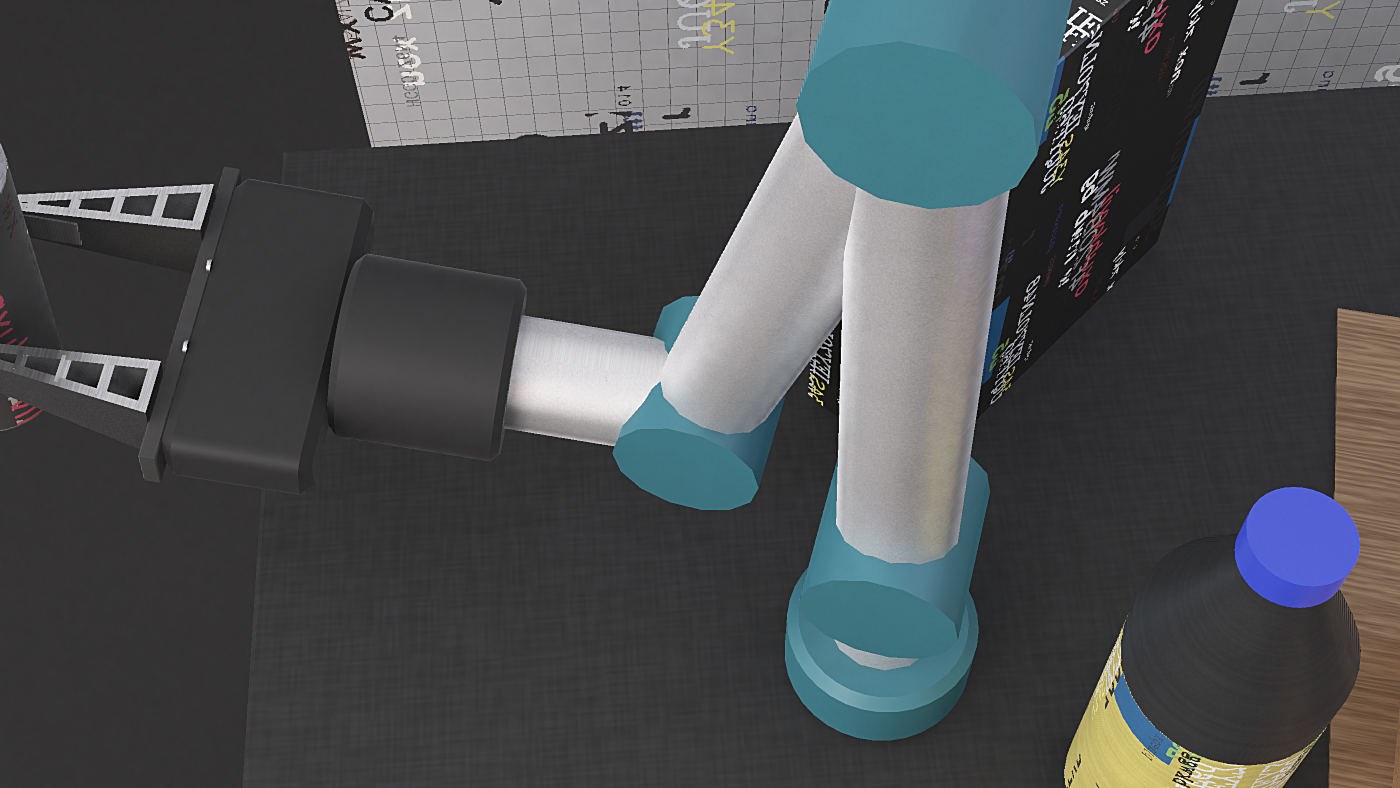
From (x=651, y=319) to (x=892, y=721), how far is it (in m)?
0.212

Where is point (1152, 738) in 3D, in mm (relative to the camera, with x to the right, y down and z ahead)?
(137, 104, 556)

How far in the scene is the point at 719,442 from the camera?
24.57 inches

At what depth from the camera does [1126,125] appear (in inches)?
26.07

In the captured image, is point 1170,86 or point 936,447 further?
point 1170,86

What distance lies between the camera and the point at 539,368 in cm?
63.5

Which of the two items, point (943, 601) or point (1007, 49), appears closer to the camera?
point (1007, 49)

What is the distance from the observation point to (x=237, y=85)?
197.4 cm

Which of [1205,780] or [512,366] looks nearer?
[1205,780]

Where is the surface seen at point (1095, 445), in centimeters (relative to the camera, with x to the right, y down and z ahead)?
(16.1, 2.1, 74.4)

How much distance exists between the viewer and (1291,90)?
121.0 cm

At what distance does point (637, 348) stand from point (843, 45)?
10.64 inches

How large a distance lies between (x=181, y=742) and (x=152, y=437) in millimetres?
1040

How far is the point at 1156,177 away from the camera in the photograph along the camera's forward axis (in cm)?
73.4

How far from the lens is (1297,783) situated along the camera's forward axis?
2.191ft

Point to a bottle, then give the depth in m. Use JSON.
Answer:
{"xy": [1228, 656], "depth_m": 0.516}

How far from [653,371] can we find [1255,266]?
30.1 cm

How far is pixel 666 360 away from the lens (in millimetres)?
638
